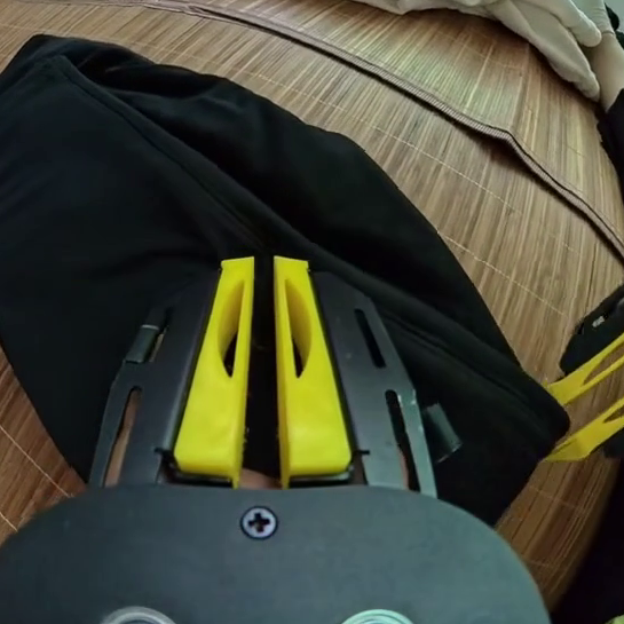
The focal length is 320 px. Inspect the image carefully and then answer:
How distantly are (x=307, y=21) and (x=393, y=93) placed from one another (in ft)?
0.510

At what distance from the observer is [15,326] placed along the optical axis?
0.150m

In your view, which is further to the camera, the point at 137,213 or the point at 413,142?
the point at 413,142

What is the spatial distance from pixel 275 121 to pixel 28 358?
23.0cm

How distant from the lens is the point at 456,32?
0.328 m

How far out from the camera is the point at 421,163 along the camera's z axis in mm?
269

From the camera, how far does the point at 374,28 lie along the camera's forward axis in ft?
0.999

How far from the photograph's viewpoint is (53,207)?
0.518 ft

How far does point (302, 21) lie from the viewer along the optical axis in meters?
0.293

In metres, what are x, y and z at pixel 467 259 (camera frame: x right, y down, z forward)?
(0.134, -0.041, 0.259)

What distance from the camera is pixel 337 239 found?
191 millimetres

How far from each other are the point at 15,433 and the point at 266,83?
0.403 metres

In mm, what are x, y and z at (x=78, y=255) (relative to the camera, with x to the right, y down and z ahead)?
(-139, -31, 158)

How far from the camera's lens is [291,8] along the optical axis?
29.8 cm

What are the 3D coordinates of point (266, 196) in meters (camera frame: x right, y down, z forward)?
(-0.027, -0.070, 0.187)

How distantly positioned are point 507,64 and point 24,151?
1.873 feet

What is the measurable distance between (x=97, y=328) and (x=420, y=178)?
279 millimetres

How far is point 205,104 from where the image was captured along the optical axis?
194 mm

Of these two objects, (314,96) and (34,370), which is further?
(314,96)

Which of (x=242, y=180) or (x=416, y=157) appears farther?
(x=416, y=157)

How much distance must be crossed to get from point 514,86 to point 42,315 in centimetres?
53.8
